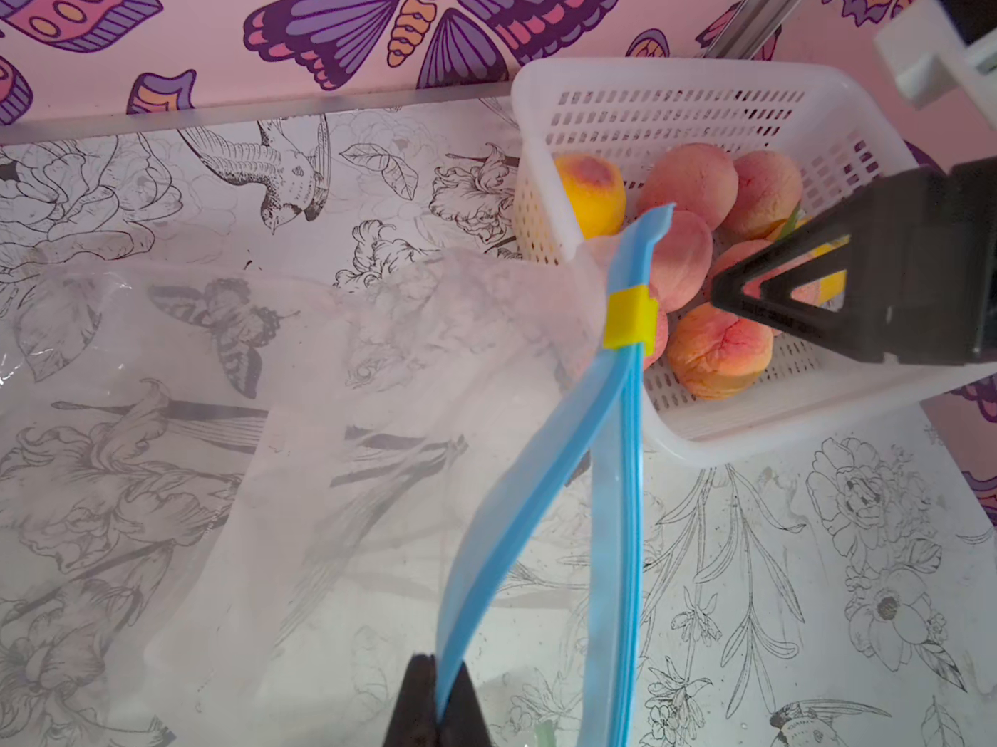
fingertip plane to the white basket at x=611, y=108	0.332 m
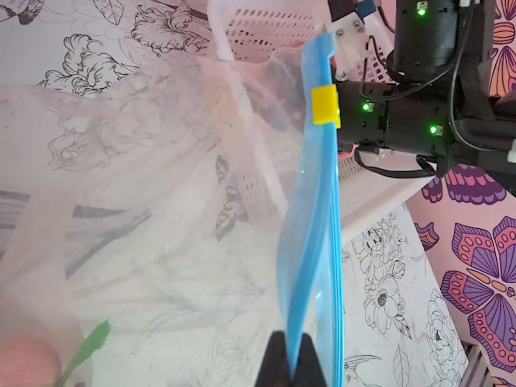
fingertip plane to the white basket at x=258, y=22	0.364 m
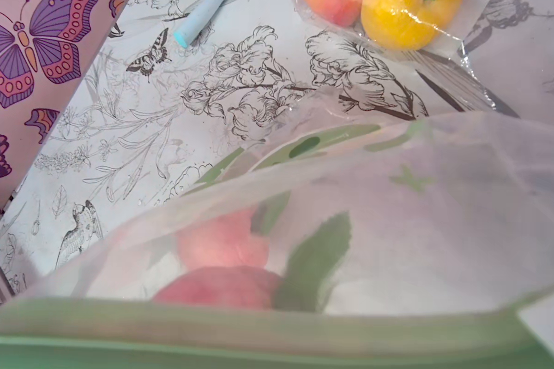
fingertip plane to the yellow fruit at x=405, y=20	0.221 m
